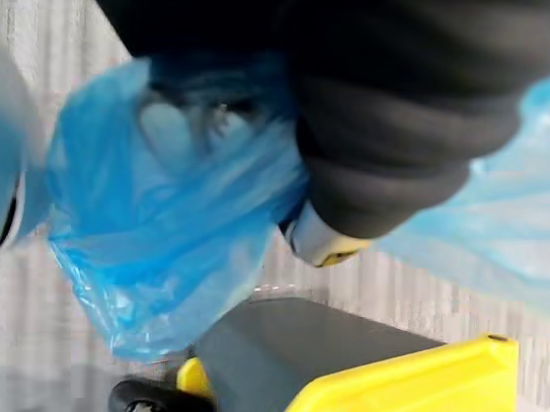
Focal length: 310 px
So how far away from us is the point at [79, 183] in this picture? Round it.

0.11 m

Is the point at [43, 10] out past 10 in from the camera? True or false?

True

